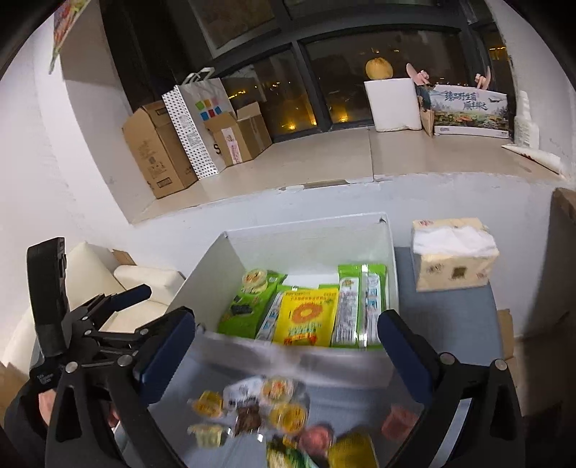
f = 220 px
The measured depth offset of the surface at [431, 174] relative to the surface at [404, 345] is 24.1 cm.
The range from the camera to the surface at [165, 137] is 66.3 cm.
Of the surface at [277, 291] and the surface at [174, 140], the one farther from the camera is the surface at [174, 140].
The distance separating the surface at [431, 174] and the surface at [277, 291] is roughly 35.0 cm.
